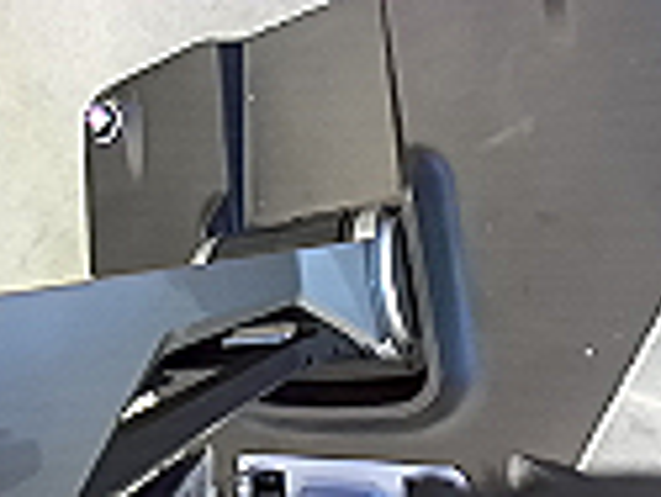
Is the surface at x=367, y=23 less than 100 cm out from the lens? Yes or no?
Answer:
Yes
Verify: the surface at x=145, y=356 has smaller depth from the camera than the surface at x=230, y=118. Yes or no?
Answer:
Yes
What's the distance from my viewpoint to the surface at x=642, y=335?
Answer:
34.4 cm
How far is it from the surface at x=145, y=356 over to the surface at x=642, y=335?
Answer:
33.3 cm
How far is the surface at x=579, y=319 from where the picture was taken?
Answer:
35.9 cm
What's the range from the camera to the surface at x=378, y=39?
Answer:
49.5 cm
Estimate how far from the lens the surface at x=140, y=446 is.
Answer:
16.8 cm
